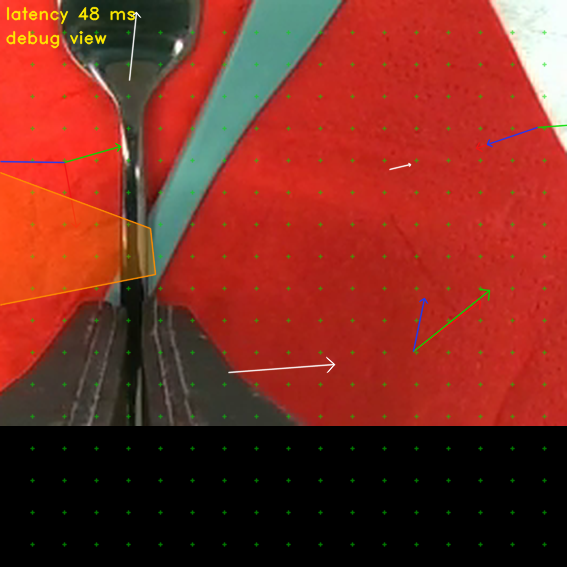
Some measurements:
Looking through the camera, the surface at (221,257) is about 153 mm away.
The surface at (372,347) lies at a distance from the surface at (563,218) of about 40 mm.
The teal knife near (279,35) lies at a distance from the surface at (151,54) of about 22 mm.
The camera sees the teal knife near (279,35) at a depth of 144 mm.
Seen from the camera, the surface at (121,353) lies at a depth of 120 mm.
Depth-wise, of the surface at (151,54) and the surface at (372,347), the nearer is the surface at (151,54).
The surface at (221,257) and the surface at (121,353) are 38 mm apart.
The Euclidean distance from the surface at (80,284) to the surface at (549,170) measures 84 mm.
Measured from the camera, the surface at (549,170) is 154 mm away.
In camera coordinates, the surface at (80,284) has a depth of 152 mm.
